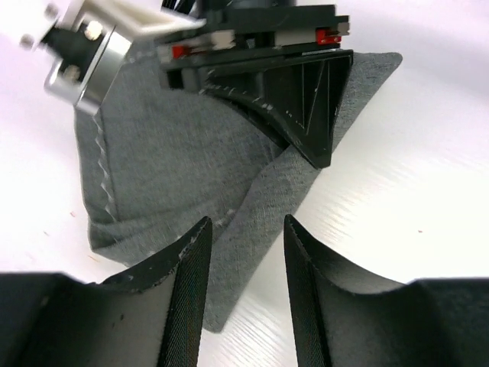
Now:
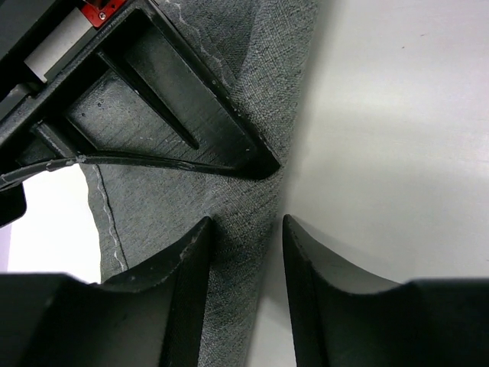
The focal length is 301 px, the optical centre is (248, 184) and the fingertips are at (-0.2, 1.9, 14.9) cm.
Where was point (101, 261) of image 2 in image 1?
[82, 187]
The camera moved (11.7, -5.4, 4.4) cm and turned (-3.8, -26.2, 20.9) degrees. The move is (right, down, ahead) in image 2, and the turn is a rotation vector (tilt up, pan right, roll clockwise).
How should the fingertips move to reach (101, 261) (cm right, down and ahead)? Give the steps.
Same point in image 1: (82, 187)
Lens distortion: small
Corrected for the turn = (82, 187) rotated by (3.8, 26.2, -20.9) degrees = (238, 196)
Disparity in x = 238 − 101 = 137 px
Pixels from centre = 238 − 248 = -10 px
Depth = (focal length × move right − pixels from centre × move ahead) ÷ disparity = (301 × 11.7 − (-10) × 4.4) ÷ 137 = (3521.7 − (-44)) ÷ 137 = 3565.7 ÷ 137 = 26.0 cm
Right of the camera ≈ -12.9 cm
Down from the camera ≈ 6.7 cm
From the fingertips = (right, down, depth) − fingertips = (-12.9, 6.7, 26.0) − (-0.2, 1.9, 14.9) = (-12.7, 4.8, 11.1) cm
Would closing now pinch that exact spot? no
